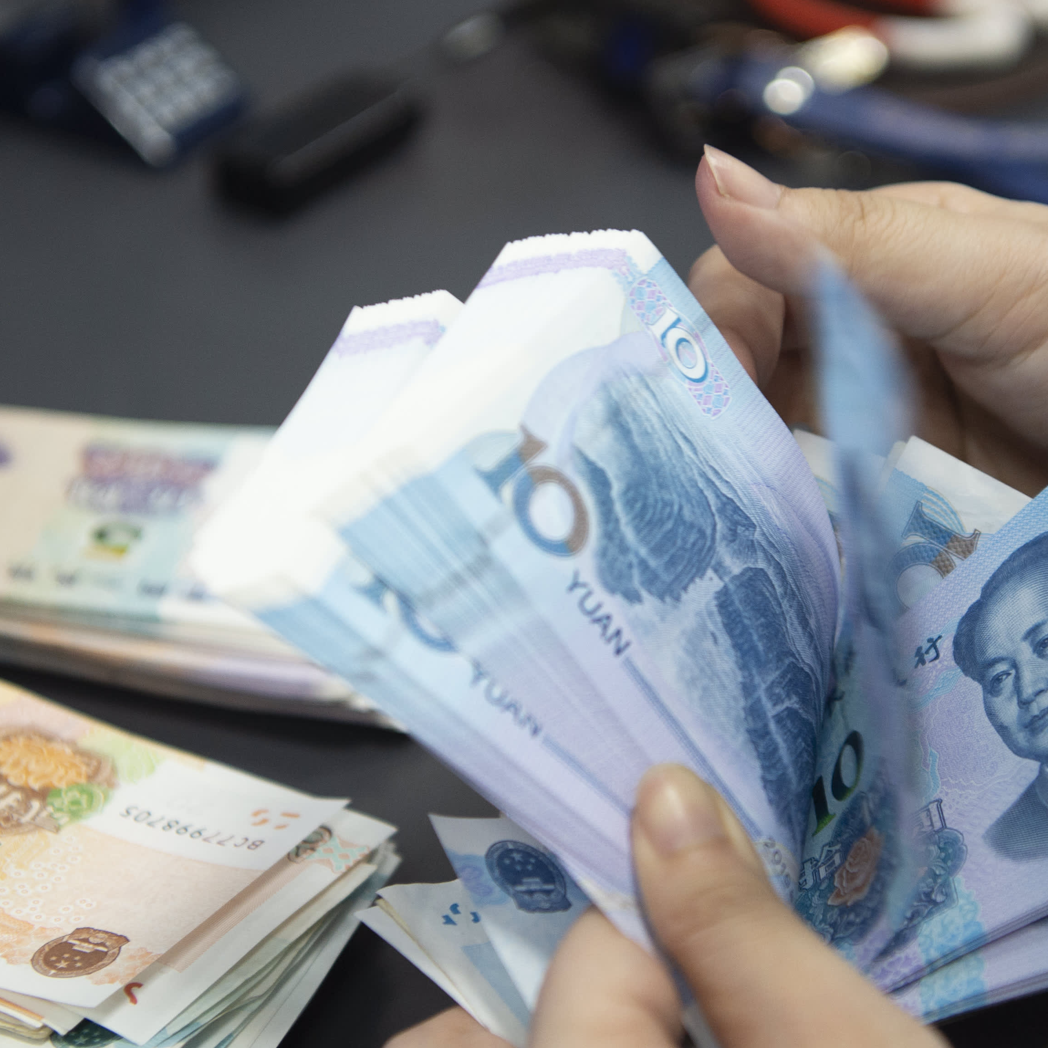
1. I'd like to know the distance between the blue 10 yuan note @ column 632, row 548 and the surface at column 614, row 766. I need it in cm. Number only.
2.7
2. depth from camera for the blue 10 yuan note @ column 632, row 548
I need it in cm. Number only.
20.7
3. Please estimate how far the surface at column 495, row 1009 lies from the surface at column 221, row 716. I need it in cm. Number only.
8.9
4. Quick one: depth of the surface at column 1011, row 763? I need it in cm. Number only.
22.0
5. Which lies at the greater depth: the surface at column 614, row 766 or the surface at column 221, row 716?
surface at column 221, row 716
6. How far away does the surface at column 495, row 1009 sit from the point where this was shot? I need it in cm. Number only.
22.0
